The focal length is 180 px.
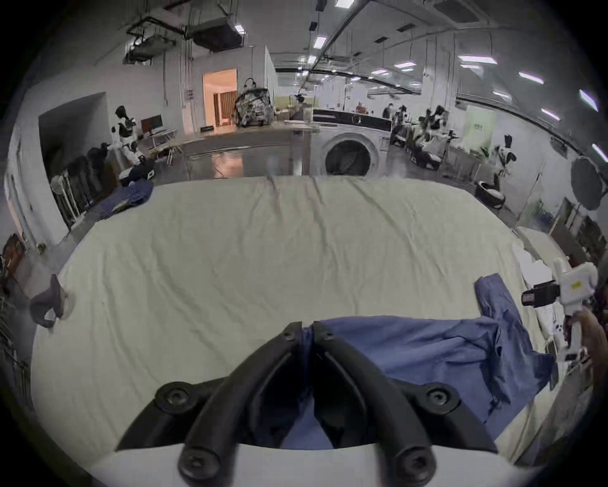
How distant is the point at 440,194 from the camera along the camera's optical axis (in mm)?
669

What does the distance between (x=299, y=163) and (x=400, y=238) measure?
3.223 feet

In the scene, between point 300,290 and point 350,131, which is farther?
point 350,131

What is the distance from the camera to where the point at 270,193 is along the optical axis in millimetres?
563

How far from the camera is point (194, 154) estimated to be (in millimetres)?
968

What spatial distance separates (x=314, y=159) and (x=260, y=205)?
0.835 meters

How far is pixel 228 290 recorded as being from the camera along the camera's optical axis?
289 millimetres

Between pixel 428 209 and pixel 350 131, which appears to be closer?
pixel 428 209

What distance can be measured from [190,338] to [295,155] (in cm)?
120.0

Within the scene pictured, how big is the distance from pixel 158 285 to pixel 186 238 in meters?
0.144

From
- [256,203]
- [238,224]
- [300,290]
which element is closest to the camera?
[300,290]

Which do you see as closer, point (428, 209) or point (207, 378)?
point (207, 378)

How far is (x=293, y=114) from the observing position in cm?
96.3

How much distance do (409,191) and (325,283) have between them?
0.594 meters

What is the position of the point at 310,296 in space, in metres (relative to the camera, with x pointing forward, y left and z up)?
(0.293, -0.010, -0.087)

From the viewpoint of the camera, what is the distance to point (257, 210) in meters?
0.484

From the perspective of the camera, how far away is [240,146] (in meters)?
0.972

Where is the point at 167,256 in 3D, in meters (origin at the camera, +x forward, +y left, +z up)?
(0.331, 0.307, -0.027)

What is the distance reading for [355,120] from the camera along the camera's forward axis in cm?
97.5

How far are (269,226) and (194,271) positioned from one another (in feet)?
0.659

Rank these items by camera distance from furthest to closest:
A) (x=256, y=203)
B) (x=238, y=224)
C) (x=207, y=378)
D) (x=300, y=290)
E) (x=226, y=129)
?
1. (x=226, y=129)
2. (x=256, y=203)
3. (x=238, y=224)
4. (x=300, y=290)
5. (x=207, y=378)

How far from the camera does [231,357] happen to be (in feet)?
0.677

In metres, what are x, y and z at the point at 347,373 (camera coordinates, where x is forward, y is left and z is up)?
(0.068, -0.020, -0.059)
